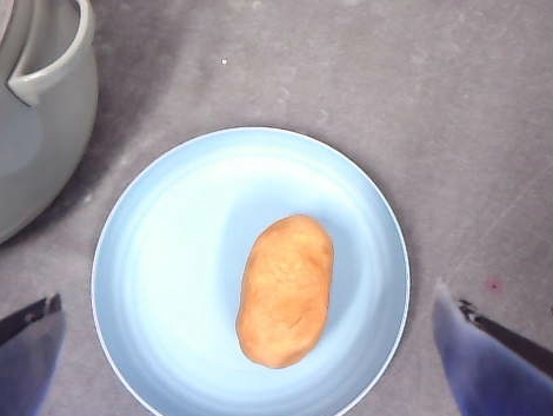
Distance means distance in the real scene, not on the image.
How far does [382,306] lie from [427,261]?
0.046 metres

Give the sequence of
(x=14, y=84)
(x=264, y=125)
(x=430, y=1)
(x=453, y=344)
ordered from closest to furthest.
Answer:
(x=453, y=344) < (x=14, y=84) < (x=264, y=125) < (x=430, y=1)

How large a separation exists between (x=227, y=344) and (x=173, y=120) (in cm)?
17.0

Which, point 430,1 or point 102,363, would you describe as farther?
point 430,1

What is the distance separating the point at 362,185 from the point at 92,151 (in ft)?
0.657

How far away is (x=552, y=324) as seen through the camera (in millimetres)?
340

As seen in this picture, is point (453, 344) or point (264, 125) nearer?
point (453, 344)

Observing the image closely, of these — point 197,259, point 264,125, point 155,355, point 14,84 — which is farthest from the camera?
point 264,125

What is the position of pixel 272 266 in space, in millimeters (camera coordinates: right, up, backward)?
(-2, -33, -300)

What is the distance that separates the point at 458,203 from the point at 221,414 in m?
0.207

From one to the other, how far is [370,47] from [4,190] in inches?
10.90

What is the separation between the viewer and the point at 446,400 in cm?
33.0

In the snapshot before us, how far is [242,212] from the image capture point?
367mm

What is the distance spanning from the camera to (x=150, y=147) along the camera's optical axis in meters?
0.390

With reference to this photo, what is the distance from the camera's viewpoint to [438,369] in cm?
33.5

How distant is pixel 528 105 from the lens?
38.7 cm

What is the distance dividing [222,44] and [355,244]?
190 mm

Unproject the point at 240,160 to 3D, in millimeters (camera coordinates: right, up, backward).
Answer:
(-25, 33, -370)

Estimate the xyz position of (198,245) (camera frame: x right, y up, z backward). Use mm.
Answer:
(-54, -26, -361)

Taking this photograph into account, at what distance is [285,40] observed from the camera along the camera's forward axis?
41.5 centimetres

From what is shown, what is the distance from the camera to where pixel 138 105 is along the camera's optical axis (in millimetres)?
402

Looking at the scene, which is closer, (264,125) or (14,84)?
(14,84)

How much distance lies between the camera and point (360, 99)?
0.396 metres
